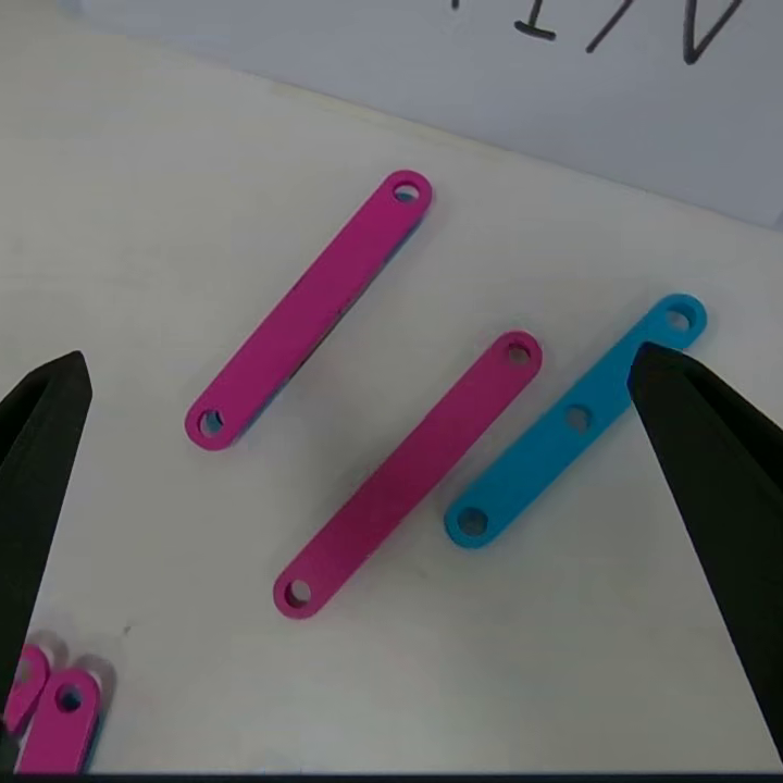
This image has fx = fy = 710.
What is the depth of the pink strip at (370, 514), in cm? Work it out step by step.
Actual span ≈ 12.8 cm
Edge pixels: (281, 612), (533, 338)
Span in the image = sqrt((533 - 281)^2 + (612 - 338)^2) = 372 px
Distance = focal length * actual span / span in the image = 710 * 12.8 / 372 = 24.4 cm
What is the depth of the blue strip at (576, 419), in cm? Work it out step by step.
Actual span ≈ 11.8 cm
Edge pixels: (454, 541), (696, 300)
Span in the image = sqrt((696 - 454)^2 + (541 - 300)^2) = 342 px
Distance = focal length * actual span / span in the image = 710 * 11.8 / 342 = 24.5 cm
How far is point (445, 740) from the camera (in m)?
0.226
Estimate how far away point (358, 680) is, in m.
0.234
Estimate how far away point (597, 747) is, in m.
0.219
